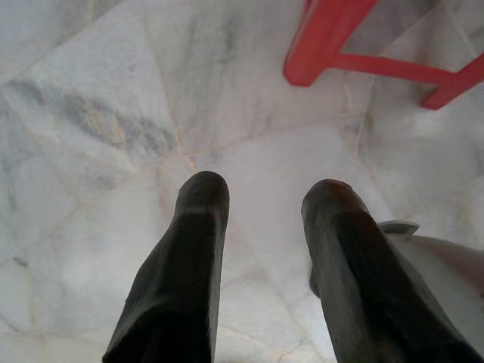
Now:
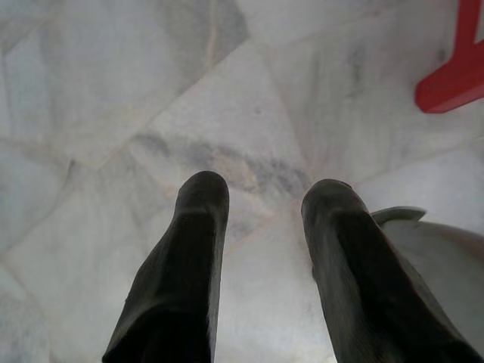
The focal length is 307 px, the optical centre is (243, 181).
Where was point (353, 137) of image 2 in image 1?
[221, 102]
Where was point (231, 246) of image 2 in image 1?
[95, 199]
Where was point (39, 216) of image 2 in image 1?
out of view
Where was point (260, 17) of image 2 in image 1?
out of view
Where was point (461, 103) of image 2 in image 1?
[310, 73]
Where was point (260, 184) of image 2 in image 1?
[128, 141]
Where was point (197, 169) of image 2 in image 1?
[70, 120]
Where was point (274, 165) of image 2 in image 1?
[142, 123]
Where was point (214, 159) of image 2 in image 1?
[86, 112]
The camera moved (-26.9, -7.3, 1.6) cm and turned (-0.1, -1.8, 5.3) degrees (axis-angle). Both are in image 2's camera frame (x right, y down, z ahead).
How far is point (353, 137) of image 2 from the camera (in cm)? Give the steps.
Match in image 1: (221, 102)
Lens distortion: small
With the camera's turn undone = (221, 102) rotated by (0.1, 1.8, -5.3) degrees = (223, 104)
Shift in x = 223 − 353 = -130 px
Pixels from centre = 223 − 243 = -20 px
Depth = (focal length × move right − pixels from centre × move ahead) ÷ shift = (307 × (-26.9) − (-20) × 1.6) ÷ (-130) = (-8258.3 − (-32)) ÷ (-130) = -8226.3 ÷ (-130) = 63.3 cm
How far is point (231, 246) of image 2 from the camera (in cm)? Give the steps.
Match in image 1: (95, 199)
Lens distortion: small
With the camera's turn undone = (95, 199) rotated by (0.1, 1.8, -5.3) degrees = (109, 211)
Shift in x = 109 − 231 = -122 px
Pixels from centre = 109 − 243 = -134 px
Depth = (focal length × move right − pixels from centre × move ahead) ÷ shift = (307 × (-26.9) − (-134) × 1.6) ÷ (-122) = (-8258.3 − (-214.4)) ÷ (-122) = -8043.9 ÷ (-122) = 65.9 cm
